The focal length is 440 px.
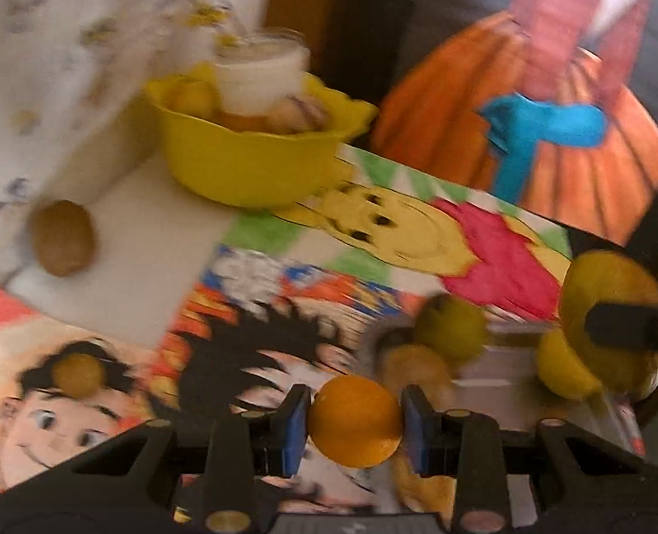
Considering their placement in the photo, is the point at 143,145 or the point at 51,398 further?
the point at 143,145

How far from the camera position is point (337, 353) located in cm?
29.5

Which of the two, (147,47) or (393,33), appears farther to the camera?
(393,33)

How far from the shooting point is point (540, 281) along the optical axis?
43.4 centimetres

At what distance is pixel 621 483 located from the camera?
0.057 meters

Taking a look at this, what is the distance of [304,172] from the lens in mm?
371

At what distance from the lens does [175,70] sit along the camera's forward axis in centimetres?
39.4

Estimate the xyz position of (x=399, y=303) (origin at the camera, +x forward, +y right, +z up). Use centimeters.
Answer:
(34.4, 5.6, -2.9)

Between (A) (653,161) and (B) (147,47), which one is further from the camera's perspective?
(A) (653,161)

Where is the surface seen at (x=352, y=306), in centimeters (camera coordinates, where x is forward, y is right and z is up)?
(33.2, 1.8, -3.0)

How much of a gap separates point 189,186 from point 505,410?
1.081 ft

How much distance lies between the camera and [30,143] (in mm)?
232

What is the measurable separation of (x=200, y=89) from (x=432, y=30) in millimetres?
447

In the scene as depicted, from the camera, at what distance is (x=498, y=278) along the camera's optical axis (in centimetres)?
41.4

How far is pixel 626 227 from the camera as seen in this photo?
2.530ft

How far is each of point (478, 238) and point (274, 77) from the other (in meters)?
0.281

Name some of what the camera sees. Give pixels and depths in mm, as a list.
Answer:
- cartoon mat (64, 437): 196 mm
- yellow bowl (247, 166): 346 mm
- small round orange (355, 429): 129 mm
- orange skirt (578, 174): 727 mm
- brown kiwi (62, 238): 272 mm
- white jar (262, 76): 330 mm

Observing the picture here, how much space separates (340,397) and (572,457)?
7.9cm
